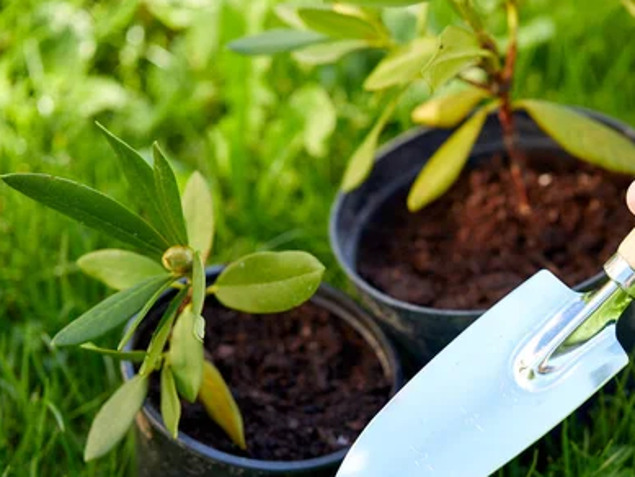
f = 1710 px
distance camera the pot rim at (449, 311)
No need to be exact. Don't use digits.
Thirty-one inches

Along the viewing direction, how far away is the young plant in pot at (216, 358)? No need to be exact. Don't use digits.
Thirty-two inches

If I'm looking through this camera, how far away is the small plant sprout at (157, 275)? No need to be exact. Don't use digits.
Twenty-nine inches

Find the depth of the garden trowel at (513, 371). No need to be exact. Don't use digits.
Twenty-nine inches

How far off is the black plastic plant pot at (438, 320) from whoever took this picture? No need to be exact. Don't use digits.
Thirty-one inches

